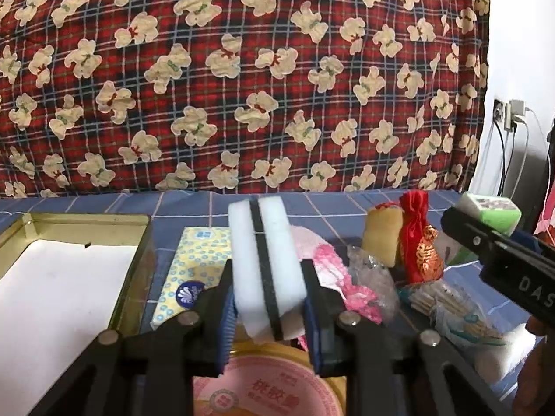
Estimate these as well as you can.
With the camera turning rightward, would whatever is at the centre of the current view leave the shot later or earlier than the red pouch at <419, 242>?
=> earlier
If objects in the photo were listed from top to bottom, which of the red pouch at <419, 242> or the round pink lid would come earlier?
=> the red pouch
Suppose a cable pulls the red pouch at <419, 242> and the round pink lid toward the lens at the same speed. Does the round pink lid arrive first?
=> yes
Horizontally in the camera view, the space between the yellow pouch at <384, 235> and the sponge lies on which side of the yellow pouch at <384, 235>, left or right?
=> left
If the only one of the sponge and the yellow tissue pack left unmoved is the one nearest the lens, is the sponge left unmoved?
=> yes
